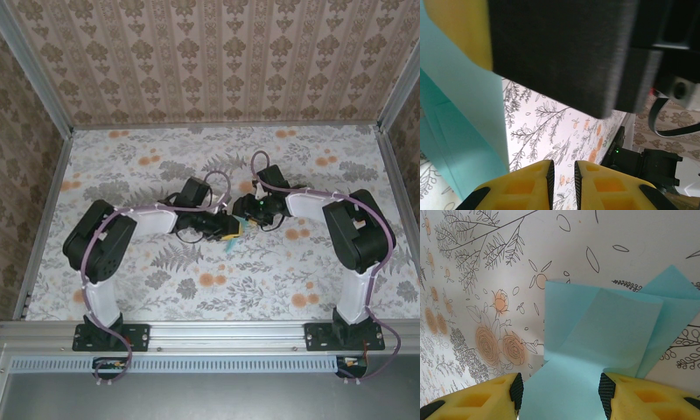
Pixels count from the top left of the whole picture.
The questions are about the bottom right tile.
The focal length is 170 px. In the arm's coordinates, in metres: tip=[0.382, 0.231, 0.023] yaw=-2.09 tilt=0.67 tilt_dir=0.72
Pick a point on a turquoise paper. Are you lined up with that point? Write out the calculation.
Turquoise paper: pixel (594, 332)
Where the gripper would land if it went straight down: (573, 371)
Error right in the image ≈ 0.013 m
Error up in the image ≈ 0.026 m
Image right, in the arm's axes = (cos(yaw), sin(yaw)) = (cos(-2.09), sin(-2.09)) = (-0.496, -0.868)
Image up, in the arm's axes = (-sin(yaw), cos(yaw)) = (0.868, -0.496)
Move = error right × image right + error up × image up = 0.013 × (-0.496, -0.868) + 0.026 × (0.868, -0.496) = (0.016, -0.024) m
Goal = tip + move = (0.382, 0.231) + (0.016, -0.024) = (0.398, 0.207) m
Distance to move = √(0.016² + (-0.024)²) = 0.029 m
Lined up (within 0.02 m)? 0.029 ≥ 0.02, so no
